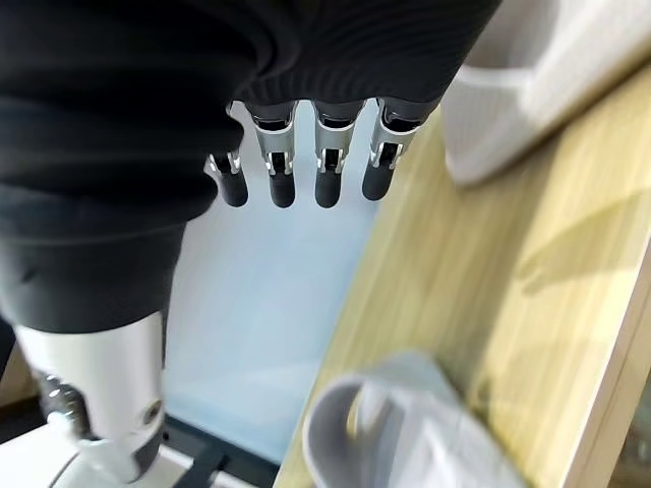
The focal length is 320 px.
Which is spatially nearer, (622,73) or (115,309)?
(115,309)

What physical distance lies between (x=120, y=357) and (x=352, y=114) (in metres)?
0.11

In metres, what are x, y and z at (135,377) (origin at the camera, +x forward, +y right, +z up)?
(0.077, -0.041, -0.028)

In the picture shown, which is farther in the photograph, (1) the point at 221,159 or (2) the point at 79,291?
(1) the point at 221,159

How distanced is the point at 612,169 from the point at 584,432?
0.430ft

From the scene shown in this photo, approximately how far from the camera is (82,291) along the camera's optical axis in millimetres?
60

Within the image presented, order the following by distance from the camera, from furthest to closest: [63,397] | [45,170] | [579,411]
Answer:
[579,411] → [63,397] → [45,170]

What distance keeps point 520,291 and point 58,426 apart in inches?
9.04

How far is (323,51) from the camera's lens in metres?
0.06

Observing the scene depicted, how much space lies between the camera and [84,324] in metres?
0.07

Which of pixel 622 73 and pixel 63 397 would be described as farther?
pixel 622 73

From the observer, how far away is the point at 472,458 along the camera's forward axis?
163 millimetres

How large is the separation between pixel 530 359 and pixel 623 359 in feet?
0.15

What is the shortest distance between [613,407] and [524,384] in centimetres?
4.1

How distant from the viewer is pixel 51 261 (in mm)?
55

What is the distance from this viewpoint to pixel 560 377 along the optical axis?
0.15 metres

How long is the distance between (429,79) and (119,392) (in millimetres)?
102

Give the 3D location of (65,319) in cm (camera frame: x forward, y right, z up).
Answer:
(6.3, -4.8, -1.2)

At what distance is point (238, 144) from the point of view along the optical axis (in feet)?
0.20

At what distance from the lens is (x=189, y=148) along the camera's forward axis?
5.3 cm

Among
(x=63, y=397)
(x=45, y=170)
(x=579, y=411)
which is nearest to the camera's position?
(x=45, y=170)

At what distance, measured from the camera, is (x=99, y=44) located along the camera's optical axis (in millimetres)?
38

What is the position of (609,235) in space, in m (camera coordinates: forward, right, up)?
(0.153, 0.143, 0.012)
